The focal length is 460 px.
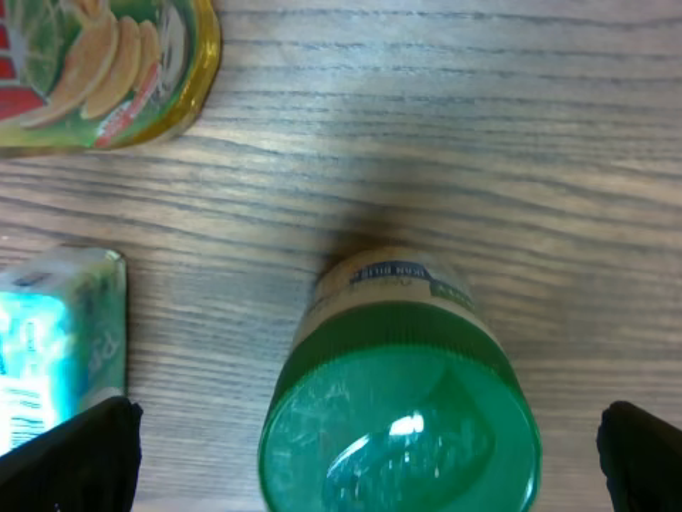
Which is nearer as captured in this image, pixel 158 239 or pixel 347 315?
pixel 347 315

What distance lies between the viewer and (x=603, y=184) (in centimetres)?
16.4

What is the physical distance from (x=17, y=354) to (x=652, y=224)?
0.717ft

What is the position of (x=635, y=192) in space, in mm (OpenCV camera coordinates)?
(111, -24, 163)

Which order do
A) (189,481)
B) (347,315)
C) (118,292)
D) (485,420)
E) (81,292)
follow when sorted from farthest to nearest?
1. (189,481)
2. (118,292)
3. (81,292)
4. (347,315)
5. (485,420)

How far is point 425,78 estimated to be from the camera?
159 millimetres

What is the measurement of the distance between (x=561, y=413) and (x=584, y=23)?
153mm

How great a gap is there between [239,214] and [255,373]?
0.067 m

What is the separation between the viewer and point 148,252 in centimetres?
18.5

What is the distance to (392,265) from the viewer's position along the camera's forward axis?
0.149 m

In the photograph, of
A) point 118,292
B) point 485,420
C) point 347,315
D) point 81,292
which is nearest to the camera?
point 485,420

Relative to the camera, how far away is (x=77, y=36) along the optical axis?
0.301 feet

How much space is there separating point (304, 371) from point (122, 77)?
0.082 metres

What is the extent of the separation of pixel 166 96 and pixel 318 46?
0.176 feet

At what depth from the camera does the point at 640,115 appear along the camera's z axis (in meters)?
0.156

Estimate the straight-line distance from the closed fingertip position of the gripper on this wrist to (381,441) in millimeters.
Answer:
6

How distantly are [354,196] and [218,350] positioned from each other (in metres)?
0.085

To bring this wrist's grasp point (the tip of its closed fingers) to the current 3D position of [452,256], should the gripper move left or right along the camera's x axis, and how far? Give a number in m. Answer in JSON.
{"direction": "right", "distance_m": 0.035}

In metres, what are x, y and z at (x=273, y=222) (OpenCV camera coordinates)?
(-0.025, -0.013, 0.178)

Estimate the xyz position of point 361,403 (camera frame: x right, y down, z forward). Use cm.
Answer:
(0.5, 3.1, 9.8)

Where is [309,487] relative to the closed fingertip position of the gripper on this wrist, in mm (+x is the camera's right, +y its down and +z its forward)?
(-15, 17, 9)

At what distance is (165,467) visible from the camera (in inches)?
8.32

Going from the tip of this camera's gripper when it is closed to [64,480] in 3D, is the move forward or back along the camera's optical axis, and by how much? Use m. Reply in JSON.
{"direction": "back", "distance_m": 0.019}

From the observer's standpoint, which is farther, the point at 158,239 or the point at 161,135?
the point at 158,239

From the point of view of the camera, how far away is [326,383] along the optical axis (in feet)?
0.323

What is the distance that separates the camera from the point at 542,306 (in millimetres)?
178
